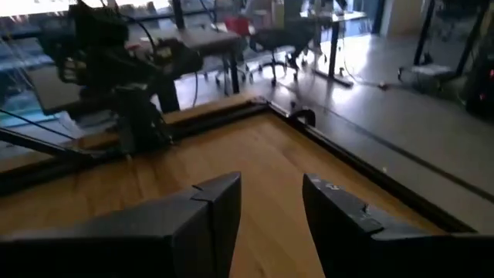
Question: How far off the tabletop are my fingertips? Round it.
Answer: 29 cm

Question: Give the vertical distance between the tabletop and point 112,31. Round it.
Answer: 29 cm

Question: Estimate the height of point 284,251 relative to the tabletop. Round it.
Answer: 0 cm

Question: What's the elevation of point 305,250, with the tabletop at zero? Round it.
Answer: 0 cm

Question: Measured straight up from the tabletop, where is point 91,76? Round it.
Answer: 24 cm

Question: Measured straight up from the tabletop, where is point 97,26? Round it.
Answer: 30 cm

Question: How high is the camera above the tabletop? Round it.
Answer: 37 cm

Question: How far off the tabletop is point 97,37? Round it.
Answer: 29 cm

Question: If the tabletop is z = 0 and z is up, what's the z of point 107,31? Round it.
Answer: 29 cm

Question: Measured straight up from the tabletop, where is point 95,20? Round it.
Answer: 31 cm

